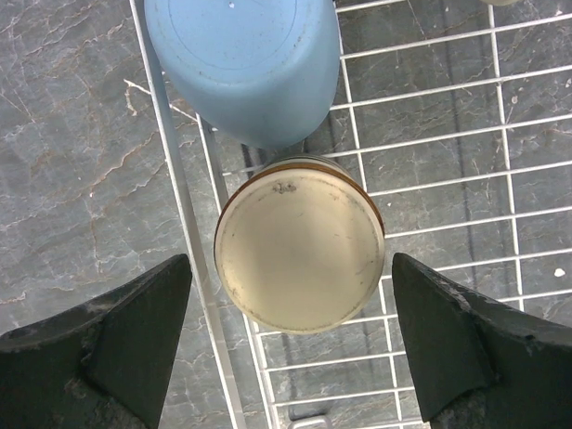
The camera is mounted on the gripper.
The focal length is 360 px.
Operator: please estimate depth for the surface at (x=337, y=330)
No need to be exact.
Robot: ~11 inches
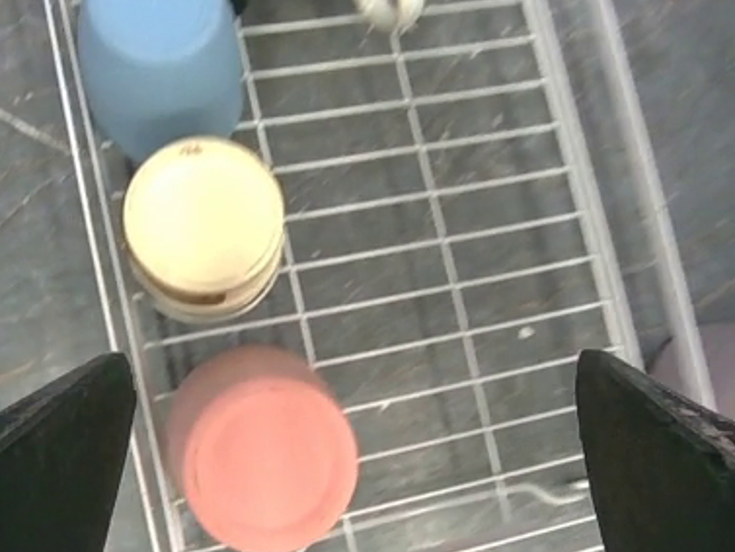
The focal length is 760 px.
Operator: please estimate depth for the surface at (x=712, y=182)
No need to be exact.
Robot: ~20 inches
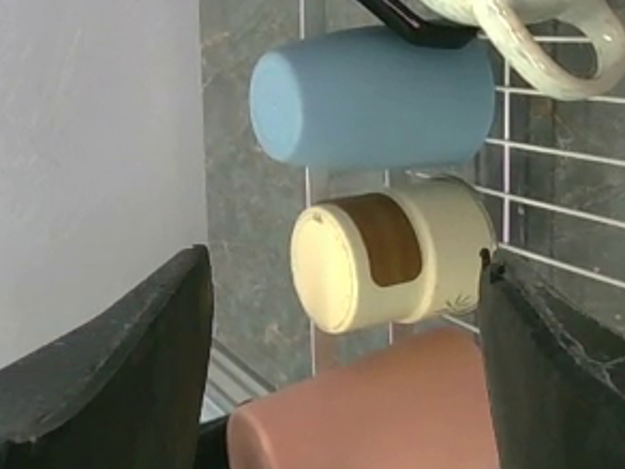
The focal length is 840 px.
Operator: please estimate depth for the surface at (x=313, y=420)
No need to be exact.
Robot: ~16 inches
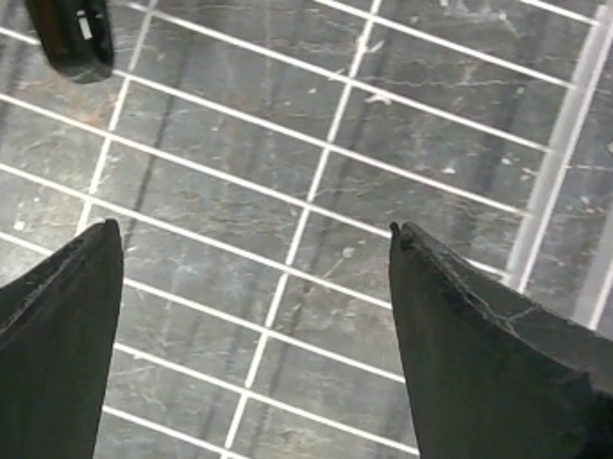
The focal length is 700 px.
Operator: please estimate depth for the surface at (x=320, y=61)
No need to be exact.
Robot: ~12 inches
